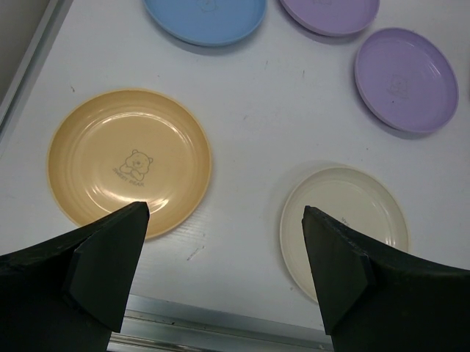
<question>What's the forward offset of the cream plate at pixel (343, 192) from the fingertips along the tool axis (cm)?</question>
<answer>17.9 centimetres</answer>
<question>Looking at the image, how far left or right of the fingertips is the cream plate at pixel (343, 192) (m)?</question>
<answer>Right: 0.167 metres</answer>
